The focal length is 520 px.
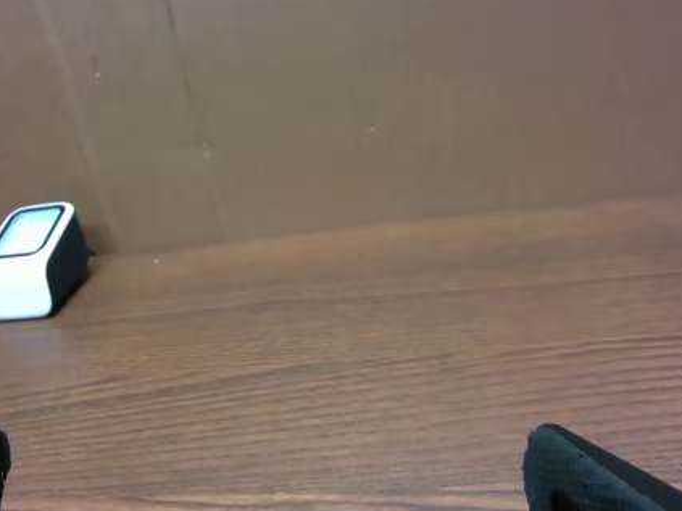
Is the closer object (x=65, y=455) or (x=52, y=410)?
(x=65, y=455)

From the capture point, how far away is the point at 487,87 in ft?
1.86

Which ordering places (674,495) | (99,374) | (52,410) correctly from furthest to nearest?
(99,374), (52,410), (674,495)

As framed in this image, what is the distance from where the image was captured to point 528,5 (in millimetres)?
535

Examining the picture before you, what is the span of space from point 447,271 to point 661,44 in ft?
1.01

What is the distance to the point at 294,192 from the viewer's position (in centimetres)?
62.0

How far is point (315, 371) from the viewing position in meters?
0.40

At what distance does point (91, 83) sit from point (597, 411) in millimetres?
574

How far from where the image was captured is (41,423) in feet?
1.23

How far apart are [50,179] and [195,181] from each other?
189 millimetres

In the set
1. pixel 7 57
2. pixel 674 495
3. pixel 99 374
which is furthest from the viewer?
pixel 7 57

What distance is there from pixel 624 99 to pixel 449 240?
0.749ft

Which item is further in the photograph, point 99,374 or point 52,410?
point 99,374

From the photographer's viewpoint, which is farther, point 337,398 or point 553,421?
point 337,398

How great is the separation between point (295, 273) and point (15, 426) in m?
0.29

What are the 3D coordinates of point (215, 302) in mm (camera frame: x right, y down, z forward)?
(-127, 47, 513)

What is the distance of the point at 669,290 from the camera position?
44.7 cm

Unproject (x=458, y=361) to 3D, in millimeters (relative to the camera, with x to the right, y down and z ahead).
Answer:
(84, 78, 396)

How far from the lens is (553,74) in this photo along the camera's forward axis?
0.56 m

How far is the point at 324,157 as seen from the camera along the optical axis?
601mm

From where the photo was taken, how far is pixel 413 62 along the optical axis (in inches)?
21.94

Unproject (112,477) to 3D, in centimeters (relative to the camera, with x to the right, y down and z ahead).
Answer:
(-14.9, 14.5, 32.2)

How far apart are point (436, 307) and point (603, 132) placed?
0.29 meters
